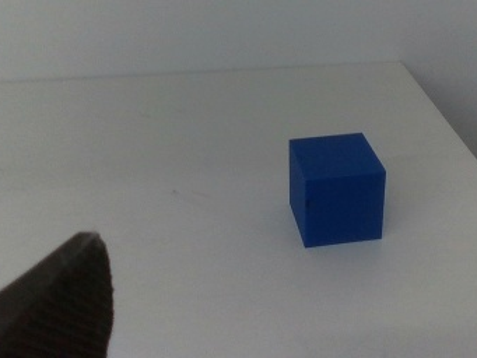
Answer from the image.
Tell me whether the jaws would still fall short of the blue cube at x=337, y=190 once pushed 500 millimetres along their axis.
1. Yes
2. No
2.
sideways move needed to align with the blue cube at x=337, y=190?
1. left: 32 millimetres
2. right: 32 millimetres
2.
